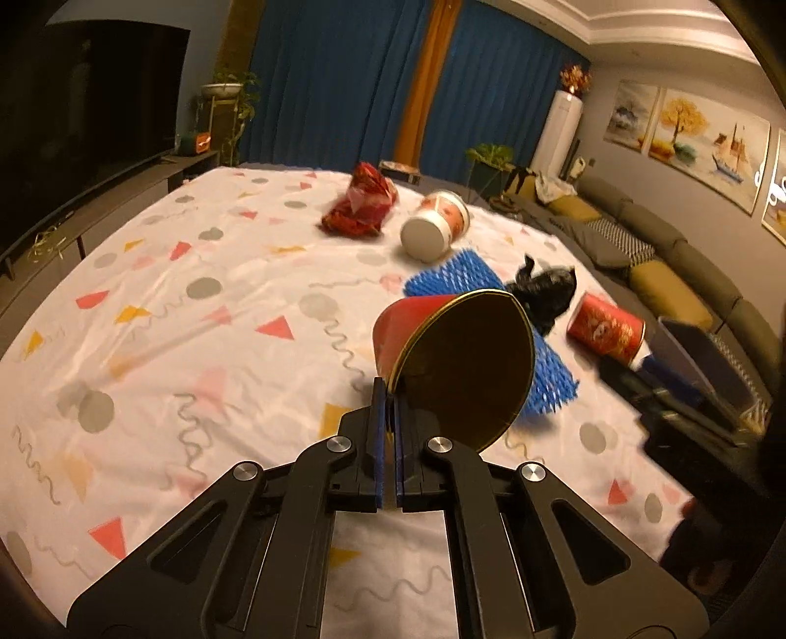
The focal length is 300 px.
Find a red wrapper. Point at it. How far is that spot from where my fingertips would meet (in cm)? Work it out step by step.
Where the fingertips would meet: at (388, 390), depth: about 13.1 cm
Red wrapper: at (361, 212), depth: about 33.1 cm
Ahead = object depth - fingertip depth = 33.1 - 13.1 = 20.0 cm
Right of the fingertips: about -3.2 cm
Down from the fingertips: about -15.0 cm
Distance = sqrt(ahead^2 + right^2 + down^2) = sqrt(20.0^2 + (-3.2)^2 + (-15.0)^2) = 25.2 cm
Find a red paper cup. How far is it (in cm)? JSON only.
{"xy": [612, 331], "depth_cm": 24.9}
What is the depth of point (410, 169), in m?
1.73
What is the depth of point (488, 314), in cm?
13.1
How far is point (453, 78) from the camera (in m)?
2.33
